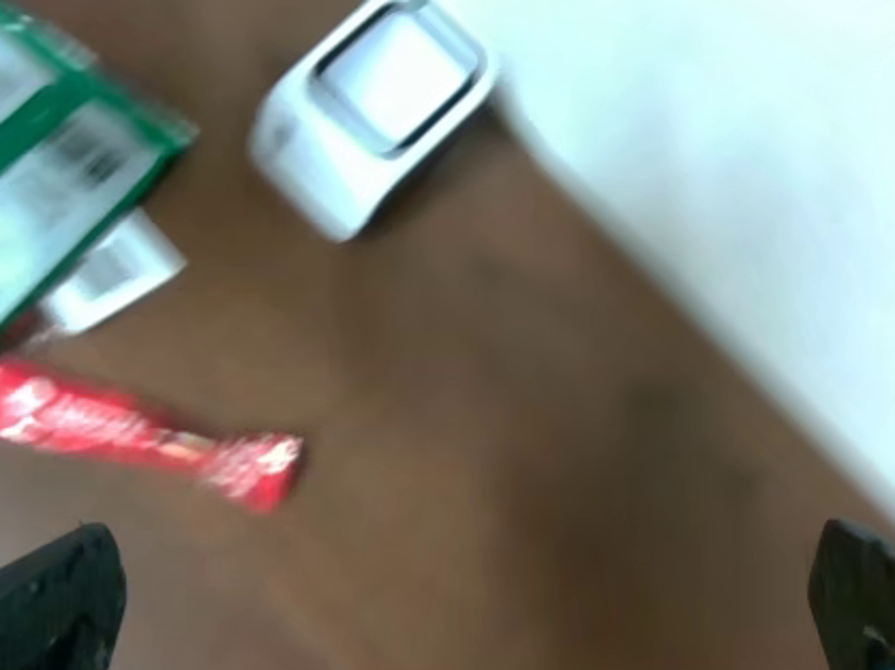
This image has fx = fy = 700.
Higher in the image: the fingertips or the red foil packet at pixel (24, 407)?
the red foil packet at pixel (24, 407)
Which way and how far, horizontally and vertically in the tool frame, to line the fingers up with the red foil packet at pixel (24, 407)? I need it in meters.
0.212 m to the left, 0.104 m down
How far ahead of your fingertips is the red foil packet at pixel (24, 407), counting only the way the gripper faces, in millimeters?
219 mm
